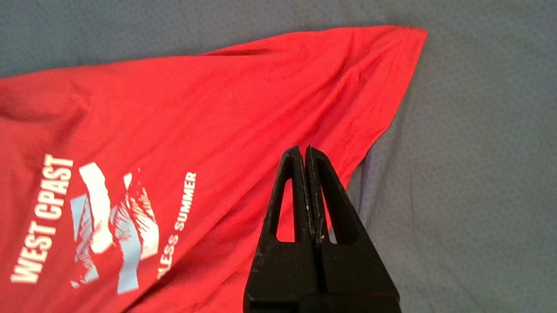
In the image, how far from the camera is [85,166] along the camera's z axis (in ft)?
0.924

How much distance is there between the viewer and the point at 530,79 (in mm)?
274

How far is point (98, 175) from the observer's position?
0.278 m

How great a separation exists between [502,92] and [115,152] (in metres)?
0.390

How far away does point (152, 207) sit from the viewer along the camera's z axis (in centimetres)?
27.3

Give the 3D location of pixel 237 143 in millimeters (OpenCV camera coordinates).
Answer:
(-40, -14, 268)

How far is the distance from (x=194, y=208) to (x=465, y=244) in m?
0.277

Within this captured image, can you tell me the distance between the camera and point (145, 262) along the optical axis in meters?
0.268

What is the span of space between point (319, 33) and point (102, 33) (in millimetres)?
239

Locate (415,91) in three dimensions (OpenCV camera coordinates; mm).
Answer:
(138, -69, 284)

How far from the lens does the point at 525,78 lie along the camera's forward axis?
0.274 m

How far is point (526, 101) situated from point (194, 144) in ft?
1.084

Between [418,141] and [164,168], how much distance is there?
0.257 metres

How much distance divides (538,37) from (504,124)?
8.9 cm

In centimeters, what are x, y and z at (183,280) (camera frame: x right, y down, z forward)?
(-9.3, 11.8, 26.9)

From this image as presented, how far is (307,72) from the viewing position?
0.282 metres

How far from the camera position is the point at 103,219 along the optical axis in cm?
27.7

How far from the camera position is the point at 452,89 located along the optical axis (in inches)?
11.08
